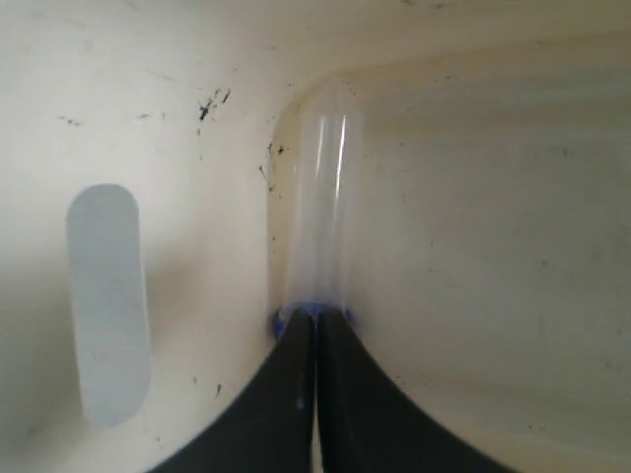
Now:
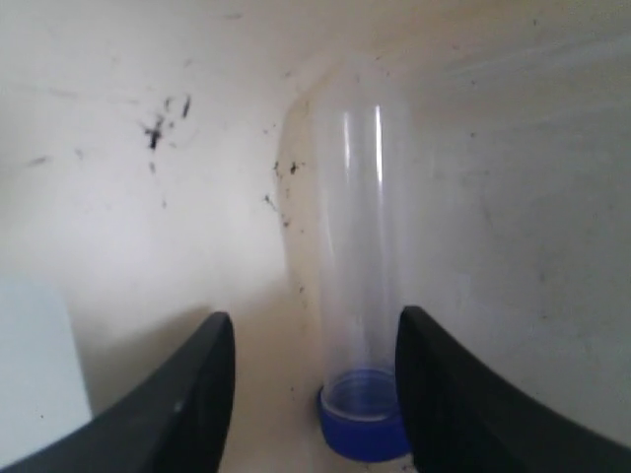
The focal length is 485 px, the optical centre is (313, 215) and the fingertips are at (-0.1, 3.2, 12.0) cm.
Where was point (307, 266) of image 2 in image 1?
[279, 222]
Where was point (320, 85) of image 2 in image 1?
[309, 94]
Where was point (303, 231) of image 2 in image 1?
[280, 196]
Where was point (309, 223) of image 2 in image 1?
[285, 191]
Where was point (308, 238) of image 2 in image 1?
[283, 202]
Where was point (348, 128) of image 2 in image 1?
[323, 128]
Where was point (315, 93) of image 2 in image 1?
[305, 100]
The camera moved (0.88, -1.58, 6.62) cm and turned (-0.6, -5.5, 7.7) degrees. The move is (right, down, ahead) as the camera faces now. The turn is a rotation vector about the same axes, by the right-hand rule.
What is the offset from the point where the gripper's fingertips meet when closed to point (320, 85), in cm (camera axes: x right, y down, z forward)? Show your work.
Same point in image 1: (309, 94)
Lens distortion: small
Corrected for the turn = (309, 94) rotated by (0.6, 5.5, -7.7) degrees = (339, 87)
Disparity in x = 339 - 320 = 19 px
Pixels from centre = 339 - 313 = 26 px
Depth = (focal length * move right - pixels from centre * move ahead) / disparity = (485 * 0.88 - 26 * 6.62) / 19 = (426.8 - 172.12) / 19 = 254.68 / 19 = 13.4 cm
Right of the camera = (x - centre x) * depth / focal length = (320 - 313) * 13.4 / 485 = 0.2 cm
Down from the camera = (y - centre y) * depth / focal length = (85 - 215) * 13.4 / 485 = -3.6 cm
Offset = (right, down, depth) - fingertips = (0.2, -3.6, 13.4) - (-0.1, 3.2, 12.0) = (0.3, -6.8, 1.4) cm
Between the fingers? no
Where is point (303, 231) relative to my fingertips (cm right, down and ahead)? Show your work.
Same point in image 1: (280, 196)
Lens distortion: small
Corrected for the turn = (280, 196) rotated by (0.6, 5.5, -7.7) degrees = (324, 192)
Disparity in y = 192 - 231 = -39 px
Pixels from centre = 192 - 215 = -23 px
Depth = (focal length * move down - pixels from centre * move ahead) / disparity = (485 * (-1.58) - (-23) * 6.62) / (-39) = (-766.3 - (-152.26)) / (-39) = -614.04 / (-39) = 15.7 cm
Right of the camera = (x - centre x) * depth / focal length = (303 - 313) * 15.7 / 485 = -0.3 cm
Down from the camera = (y - centre y) * depth / focal length = (231 - 215) * 15.7 / 485 = 0.5 cm
Offset = (right, down, depth) - fingertips = (-0.3, 0.5, 15.7) - (-0.1, 3.2, 12.0) = (-0.2, -2.7, 3.7) cm
Between the fingers? no
